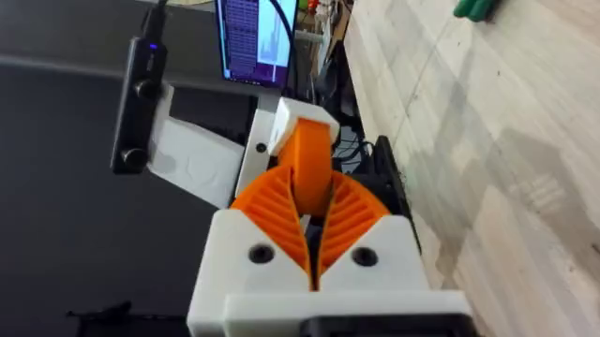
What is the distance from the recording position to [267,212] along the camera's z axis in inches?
6.27

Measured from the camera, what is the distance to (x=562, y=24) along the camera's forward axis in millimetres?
221

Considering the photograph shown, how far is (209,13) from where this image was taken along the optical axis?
266.4cm

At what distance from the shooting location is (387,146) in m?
0.48

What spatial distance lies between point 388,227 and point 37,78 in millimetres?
3537

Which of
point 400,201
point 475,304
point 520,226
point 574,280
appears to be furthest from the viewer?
point 400,201

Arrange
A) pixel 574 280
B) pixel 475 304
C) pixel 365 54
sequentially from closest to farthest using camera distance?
pixel 574 280 → pixel 475 304 → pixel 365 54

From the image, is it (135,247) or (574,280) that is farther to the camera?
(135,247)

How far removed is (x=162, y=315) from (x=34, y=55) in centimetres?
255.5

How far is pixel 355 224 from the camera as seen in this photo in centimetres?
15.8

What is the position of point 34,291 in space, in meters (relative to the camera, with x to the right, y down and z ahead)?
(-1.474, 0.701, 1.871)

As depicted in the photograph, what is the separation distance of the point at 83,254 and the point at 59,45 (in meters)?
1.84

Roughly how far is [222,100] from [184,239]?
1446 millimetres

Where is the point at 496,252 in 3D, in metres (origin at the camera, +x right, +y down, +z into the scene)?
(0.145, 0.067, 0.259)

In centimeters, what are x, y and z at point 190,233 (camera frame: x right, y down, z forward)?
(-72.4, 44.8, 219.4)

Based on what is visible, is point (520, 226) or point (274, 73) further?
point (274, 73)

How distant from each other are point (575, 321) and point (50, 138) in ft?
9.96

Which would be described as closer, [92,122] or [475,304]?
[475,304]

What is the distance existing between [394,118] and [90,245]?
2188 mm

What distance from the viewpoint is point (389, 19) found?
54.7 cm

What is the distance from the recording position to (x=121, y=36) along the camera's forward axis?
9.089ft

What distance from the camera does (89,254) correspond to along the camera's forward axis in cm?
202.9

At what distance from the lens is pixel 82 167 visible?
2.37 metres
